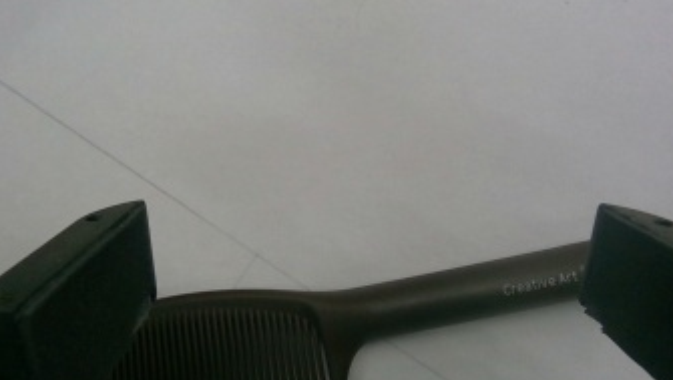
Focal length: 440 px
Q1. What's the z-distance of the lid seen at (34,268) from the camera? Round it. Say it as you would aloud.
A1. Can't see any lid.

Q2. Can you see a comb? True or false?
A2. True.

